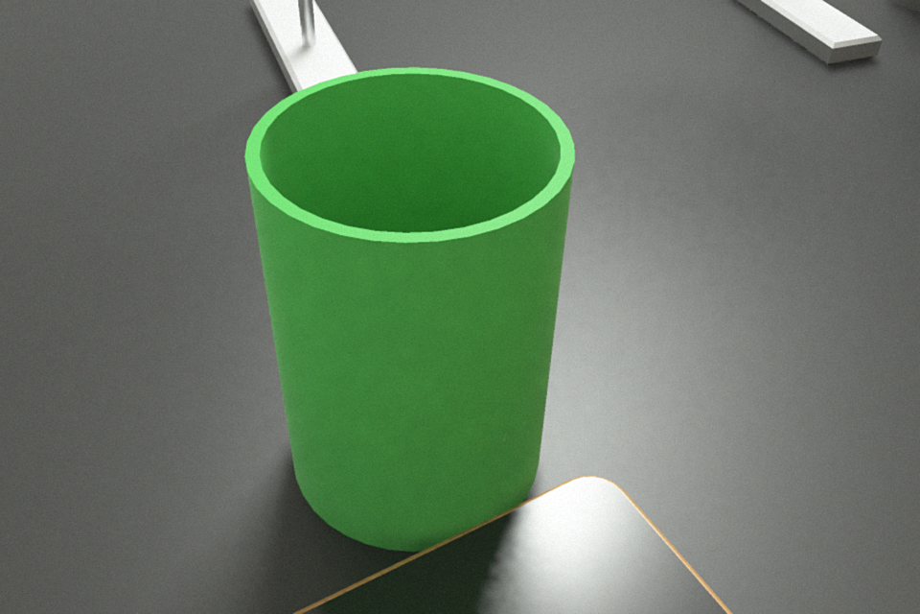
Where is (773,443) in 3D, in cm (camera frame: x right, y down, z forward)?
(9.3, 4.0, 27.1)

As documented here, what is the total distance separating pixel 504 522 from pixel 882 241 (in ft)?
0.660

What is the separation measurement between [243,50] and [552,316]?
0.994 feet

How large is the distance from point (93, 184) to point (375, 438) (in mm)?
214

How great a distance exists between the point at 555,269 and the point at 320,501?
0.092m

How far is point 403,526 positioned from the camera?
23.4 cm

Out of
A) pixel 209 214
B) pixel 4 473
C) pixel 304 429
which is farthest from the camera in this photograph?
pixel 209 214

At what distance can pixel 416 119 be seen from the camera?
0.234 metres

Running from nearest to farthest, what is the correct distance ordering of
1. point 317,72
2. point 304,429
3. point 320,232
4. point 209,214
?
1. point 320,232
2. point 304,429
3. point 209,214
4. point 317,72

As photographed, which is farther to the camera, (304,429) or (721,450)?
(721,450)

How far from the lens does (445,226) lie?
25.5 cm

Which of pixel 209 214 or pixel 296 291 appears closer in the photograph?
pixel 296 291

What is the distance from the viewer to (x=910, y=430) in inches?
10.86

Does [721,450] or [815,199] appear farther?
[815,199]

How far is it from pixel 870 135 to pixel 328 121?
282 millimetres

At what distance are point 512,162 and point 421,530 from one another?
96 millimetres

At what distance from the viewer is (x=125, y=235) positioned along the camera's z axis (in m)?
0.341

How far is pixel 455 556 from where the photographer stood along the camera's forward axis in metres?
0.230

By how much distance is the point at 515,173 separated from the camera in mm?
231

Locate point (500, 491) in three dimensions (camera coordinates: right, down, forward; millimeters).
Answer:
(11, 48, 237)

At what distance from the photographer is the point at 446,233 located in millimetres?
176

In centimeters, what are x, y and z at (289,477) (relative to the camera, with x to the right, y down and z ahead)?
(-4.8, 4.8, 25.8)

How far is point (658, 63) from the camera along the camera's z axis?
455mm
